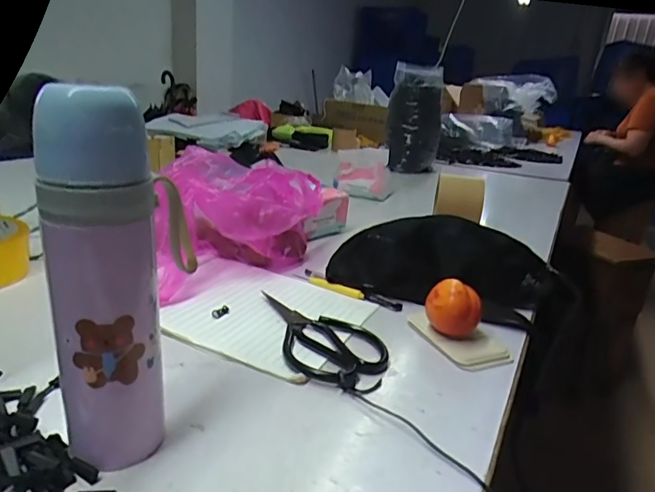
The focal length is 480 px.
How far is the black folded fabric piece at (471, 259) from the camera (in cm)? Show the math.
Edges: (342, 243), (578, 302)
Physical size ≈ 30.6 cm
Size in pixels = √((578 − 342)² + (302 − 243)²) = 243 px
Depth = focal length × physical size ÷ size in pixels = 480 × 30.6 ÷ 243 = 60.4 cm
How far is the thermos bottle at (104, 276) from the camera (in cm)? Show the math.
Edges: (92, 84), (140, 462)
Physical size ≈ 25.6 cm
Size in pixels = √((140 − 92)² + (462 − 84)²) = 381 px
Depth = focal length × physical size ÷ size in pixels = 480 × 25.6 ÷ 381 = 32.3 cm
